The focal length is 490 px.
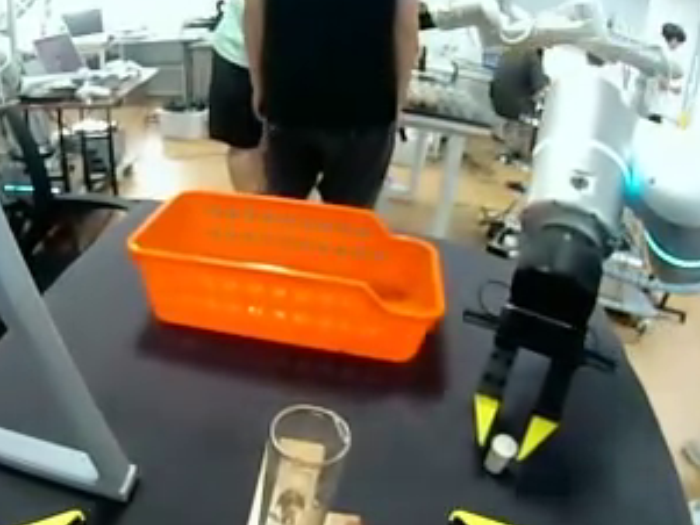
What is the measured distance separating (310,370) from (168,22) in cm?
545.8

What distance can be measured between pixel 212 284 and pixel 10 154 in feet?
8.744

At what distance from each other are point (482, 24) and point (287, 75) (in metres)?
0.908

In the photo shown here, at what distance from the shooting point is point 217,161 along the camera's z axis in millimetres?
3189

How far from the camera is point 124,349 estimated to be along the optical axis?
422 mm

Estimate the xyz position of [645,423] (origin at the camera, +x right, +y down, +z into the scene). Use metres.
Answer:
(0.323, 0.153, 0.440)

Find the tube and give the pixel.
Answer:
(298, 486)

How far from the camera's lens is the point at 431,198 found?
10.472 ft

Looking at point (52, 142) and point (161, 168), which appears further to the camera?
point (161, 168)

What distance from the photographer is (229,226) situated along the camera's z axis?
54.6 cm

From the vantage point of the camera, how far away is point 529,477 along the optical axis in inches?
14.27

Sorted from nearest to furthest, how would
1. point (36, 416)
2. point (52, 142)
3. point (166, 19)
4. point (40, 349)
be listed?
point (40, 349) → point (36, 416) → point (52, 142) → point (166, 19)

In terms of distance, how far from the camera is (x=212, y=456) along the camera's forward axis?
33.6cm

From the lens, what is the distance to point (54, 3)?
2571 mm

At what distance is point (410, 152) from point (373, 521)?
3384 mm

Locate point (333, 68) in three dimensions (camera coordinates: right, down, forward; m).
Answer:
(-0.021, -0.403, 0.968)

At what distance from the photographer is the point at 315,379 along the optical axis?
42.6cm

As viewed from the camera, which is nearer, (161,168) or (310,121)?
(310,121)
